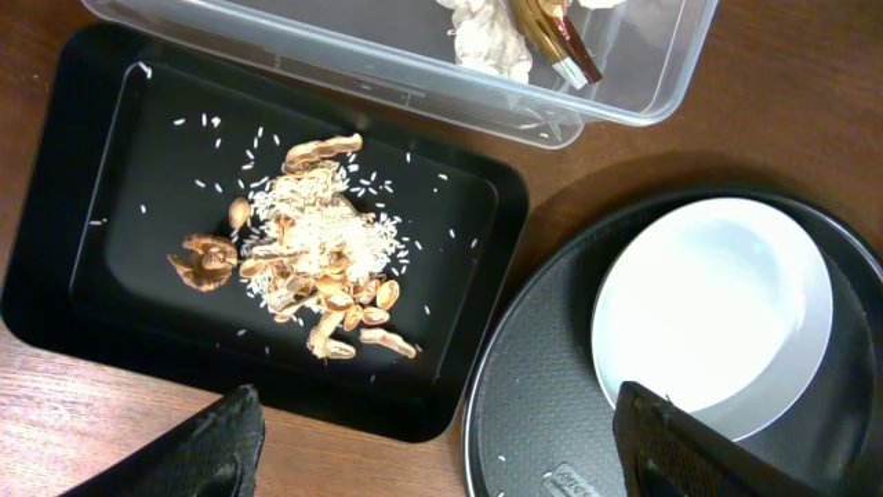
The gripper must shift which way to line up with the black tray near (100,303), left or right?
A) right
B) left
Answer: B) left
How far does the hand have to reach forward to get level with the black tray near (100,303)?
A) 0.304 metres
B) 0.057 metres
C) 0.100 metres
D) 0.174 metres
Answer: D) 0.174 metres
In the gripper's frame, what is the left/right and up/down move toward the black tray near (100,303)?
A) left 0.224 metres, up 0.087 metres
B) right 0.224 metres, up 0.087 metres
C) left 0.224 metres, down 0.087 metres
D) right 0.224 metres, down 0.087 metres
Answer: C) left 0.224 metres, down 0.087 metres
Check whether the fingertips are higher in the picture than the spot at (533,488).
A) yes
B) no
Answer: A) yes
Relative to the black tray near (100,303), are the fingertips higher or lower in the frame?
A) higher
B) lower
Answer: B) lower
